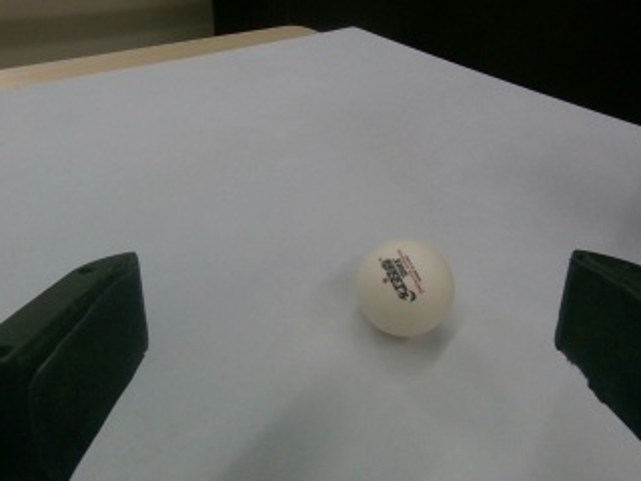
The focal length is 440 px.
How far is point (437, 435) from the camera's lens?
6.17 inches

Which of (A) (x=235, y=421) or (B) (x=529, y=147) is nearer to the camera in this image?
(A) (x=235, y=421)

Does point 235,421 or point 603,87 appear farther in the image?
point 603,87

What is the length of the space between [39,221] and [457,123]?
31.2cm

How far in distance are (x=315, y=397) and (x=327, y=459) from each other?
0.90 inches

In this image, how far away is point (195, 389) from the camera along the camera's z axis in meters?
0.157

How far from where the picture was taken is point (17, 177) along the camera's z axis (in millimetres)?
237

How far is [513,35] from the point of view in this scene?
802 mm

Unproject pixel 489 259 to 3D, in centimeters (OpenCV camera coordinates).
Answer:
(9.1, 1.0, 23.7)

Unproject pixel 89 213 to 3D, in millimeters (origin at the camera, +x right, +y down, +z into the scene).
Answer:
(-121, -14, 222)

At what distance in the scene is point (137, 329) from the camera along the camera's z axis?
7.9 cm

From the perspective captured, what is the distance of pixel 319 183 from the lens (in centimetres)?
27.2

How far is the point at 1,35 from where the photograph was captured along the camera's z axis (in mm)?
1164

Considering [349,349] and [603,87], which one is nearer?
[349,349]

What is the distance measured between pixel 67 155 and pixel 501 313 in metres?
0.261

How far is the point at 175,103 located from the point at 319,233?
179 millimetres

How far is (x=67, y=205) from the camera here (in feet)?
0.737

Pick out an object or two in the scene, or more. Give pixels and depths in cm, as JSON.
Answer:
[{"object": "ball", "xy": [403, 287], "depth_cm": 16.2}]
